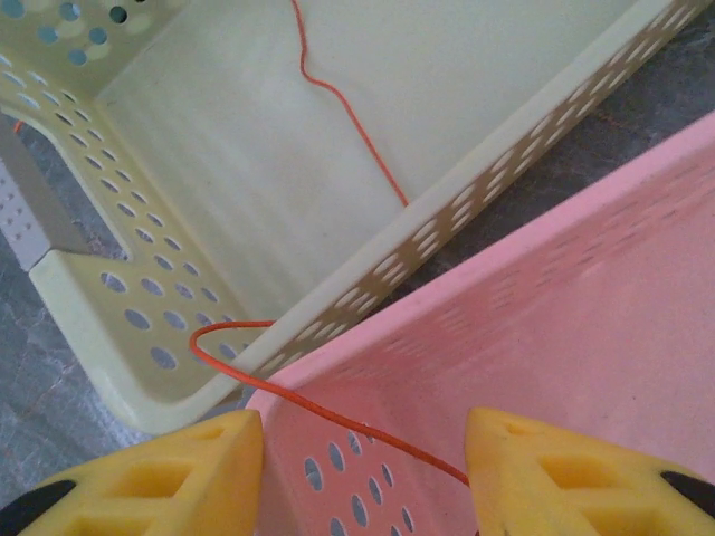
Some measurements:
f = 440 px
Query: Is it false that the yellow basket located at <249, 207> sits left of the photo's centre?
Result: no
Query: In a left-to-right scan of the image, is the pink basket located at <577, 324> met before or after the midpoint?
Result: after
Query: Taking x to grow rightward, would the offset dx = x_object - x_centre for the pink basket located at <577, 324> be negative or positive?
Result: positive
Query: On which side should I place a label so it sits over the yellow basket located at <249, 207>, left or right?
Result: left
